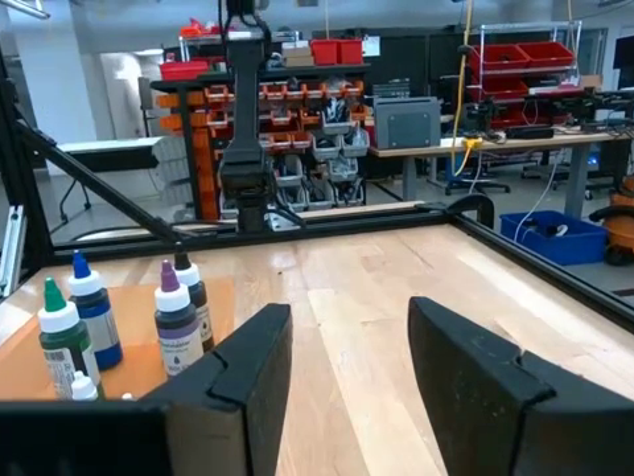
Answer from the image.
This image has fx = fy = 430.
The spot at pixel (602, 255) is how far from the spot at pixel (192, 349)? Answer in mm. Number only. 2775
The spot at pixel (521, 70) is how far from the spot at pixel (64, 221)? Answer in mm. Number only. 3986
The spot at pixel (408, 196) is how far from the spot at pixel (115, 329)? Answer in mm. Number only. 2310
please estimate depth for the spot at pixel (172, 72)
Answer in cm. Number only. 227.1
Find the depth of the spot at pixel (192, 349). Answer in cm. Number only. 37.1
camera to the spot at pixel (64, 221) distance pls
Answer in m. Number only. 3.334
